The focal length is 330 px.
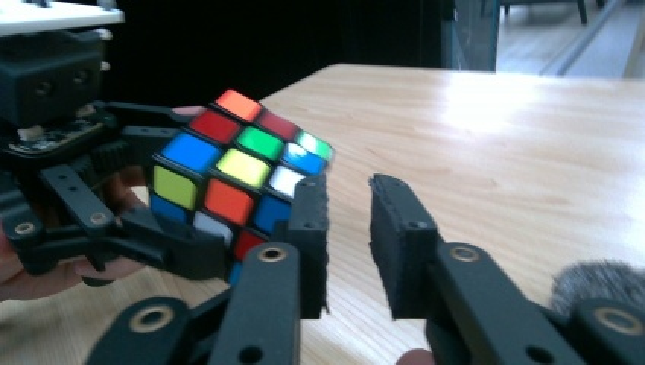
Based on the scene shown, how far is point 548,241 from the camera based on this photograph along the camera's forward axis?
0.711 feet

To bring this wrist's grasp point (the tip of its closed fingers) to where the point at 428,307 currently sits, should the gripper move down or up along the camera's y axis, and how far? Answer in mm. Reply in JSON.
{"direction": "down", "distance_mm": 21}

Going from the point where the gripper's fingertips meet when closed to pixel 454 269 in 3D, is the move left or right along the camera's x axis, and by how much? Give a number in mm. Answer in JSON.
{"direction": "right", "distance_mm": 17}

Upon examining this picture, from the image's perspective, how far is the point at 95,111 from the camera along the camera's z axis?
0.172m

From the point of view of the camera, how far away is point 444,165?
0.312 metres

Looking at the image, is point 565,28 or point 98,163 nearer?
point 98,163

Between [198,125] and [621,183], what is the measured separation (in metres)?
0.296

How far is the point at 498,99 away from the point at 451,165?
0.498 ft

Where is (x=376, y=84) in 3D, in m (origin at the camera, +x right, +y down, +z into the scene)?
(0.090, -0.160, 0.532)

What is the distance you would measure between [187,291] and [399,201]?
0.722ft

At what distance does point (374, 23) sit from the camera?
1493mm

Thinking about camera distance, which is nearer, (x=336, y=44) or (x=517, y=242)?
(x=517, y=242)

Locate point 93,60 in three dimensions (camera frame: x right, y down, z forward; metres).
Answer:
(-0.105, -0.057, 0.151)

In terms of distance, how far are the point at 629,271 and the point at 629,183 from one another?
103 millimetres

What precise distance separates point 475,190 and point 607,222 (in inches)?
3.37

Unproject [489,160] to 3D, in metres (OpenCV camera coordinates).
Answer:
(0.154, -0.021, 0.301)

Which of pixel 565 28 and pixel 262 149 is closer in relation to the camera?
pixel 262 149

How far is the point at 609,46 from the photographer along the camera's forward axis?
5.699 feet

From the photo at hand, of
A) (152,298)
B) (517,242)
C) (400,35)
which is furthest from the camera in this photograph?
(400,35)

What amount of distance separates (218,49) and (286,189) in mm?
1114

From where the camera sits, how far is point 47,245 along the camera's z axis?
0.394 feet

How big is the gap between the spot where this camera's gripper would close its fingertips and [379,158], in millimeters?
242

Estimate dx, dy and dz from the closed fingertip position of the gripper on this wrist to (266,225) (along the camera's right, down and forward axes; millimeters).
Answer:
(-29, 7, 10)

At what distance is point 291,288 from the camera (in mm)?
61

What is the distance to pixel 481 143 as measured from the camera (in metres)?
0.327

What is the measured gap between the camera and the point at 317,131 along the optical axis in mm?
434

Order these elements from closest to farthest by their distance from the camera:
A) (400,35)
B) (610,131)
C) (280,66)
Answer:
(610,131), (280,66), (400,35)
